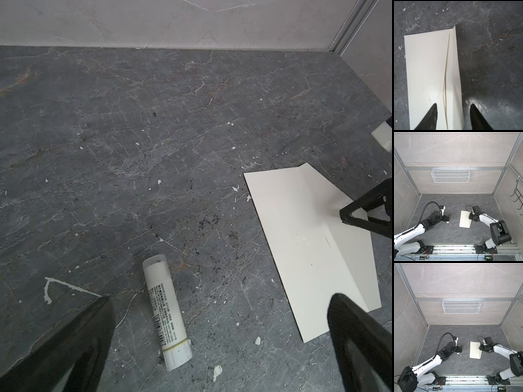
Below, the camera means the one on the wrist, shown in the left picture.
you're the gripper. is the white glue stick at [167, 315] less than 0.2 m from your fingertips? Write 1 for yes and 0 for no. 1
